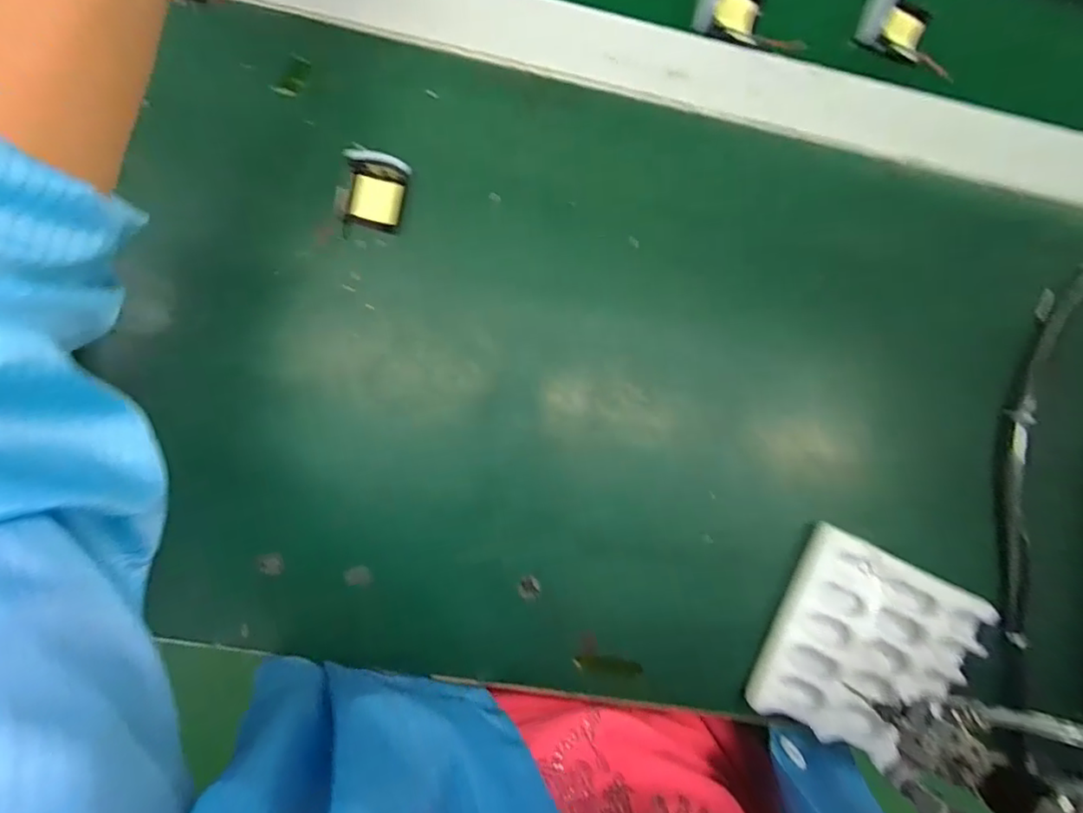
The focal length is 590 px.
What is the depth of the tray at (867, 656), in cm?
38.9
